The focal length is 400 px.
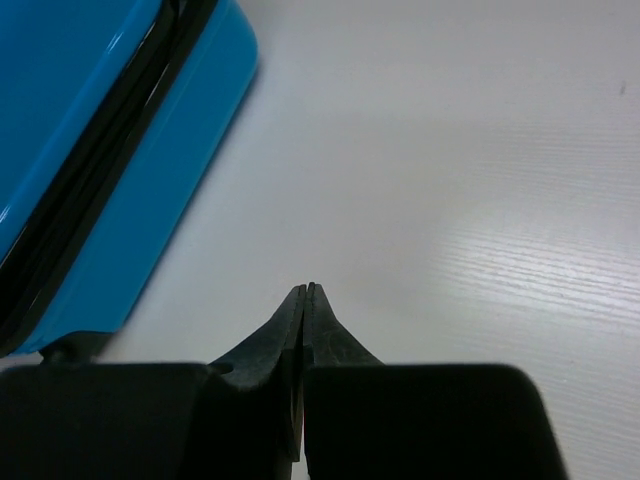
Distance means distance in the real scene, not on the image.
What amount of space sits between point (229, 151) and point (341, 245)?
16.6cm

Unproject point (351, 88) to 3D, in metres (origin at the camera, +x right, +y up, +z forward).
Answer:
(0.029, 0.152, 0.387)

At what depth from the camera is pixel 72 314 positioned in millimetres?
318

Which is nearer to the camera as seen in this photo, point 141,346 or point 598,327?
point 598,327

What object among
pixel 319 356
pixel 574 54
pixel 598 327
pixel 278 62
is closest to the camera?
pixel 319 356

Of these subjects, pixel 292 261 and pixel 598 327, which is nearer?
pixel 598 327

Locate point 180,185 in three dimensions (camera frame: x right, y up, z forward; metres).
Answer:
(-0.137, 0.056, 0.381)

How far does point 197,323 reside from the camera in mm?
360

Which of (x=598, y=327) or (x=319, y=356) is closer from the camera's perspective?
(x=319, y=356)

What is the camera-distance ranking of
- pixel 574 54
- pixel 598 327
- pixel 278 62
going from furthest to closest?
pixel 278 62
pixel 574 54
pixel 598 327

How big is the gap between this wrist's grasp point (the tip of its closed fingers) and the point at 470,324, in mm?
182

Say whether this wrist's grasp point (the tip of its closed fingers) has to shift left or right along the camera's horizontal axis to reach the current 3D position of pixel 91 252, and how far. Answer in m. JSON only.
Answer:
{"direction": "left", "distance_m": 0.180}

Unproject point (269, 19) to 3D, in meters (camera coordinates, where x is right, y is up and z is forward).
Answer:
(-0.061, 0.259, 0.454)

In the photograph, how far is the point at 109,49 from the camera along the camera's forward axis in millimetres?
294

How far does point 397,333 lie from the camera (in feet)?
0.986

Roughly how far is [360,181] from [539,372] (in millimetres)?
201

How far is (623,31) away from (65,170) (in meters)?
0.452

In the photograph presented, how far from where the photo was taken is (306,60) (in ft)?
1.368

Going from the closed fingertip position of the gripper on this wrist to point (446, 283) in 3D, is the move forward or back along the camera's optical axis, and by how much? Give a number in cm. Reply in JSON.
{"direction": "forward", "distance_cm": 15.2}

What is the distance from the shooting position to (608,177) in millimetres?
288

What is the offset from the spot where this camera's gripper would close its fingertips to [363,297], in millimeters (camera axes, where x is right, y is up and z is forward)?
(39, -25, 169)

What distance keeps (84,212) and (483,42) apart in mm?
368

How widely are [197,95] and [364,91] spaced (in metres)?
0.157

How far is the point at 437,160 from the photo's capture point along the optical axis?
1.099 ft

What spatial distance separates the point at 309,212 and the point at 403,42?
0.635ft

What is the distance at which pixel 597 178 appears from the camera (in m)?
0.290

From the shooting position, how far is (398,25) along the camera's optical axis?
1.289 feet
